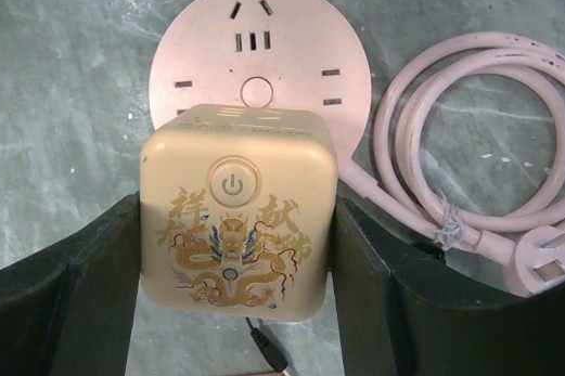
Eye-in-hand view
> What's the distance from my viewpoint to the power button?
1) 6.0 cm
2) 13.0 cm
2
> Grasp planning: width of the power button?
1.3 cm
> What's the distance to the disc from the camera position?
1) 20.8 cm
2) 45.5 cm
1
> Based on this photo, what's the distance between the disc at (x=259, y=46) and the power button at (x=233, y=176)?
1) 9.5 cm
2) 5.8 cm
1
